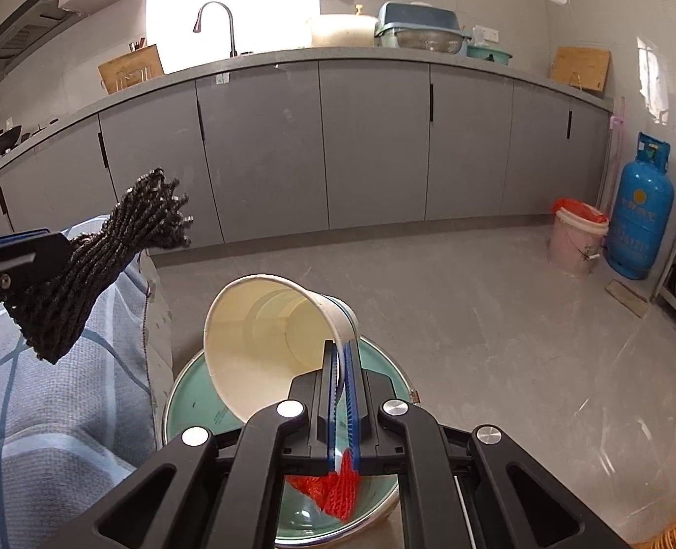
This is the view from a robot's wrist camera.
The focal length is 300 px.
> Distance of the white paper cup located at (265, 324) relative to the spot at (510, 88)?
Best guess: 53.1 inches.
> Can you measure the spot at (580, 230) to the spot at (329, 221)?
~39.5 inches
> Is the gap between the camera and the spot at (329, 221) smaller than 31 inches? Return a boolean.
False
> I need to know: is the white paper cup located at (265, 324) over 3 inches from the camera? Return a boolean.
True
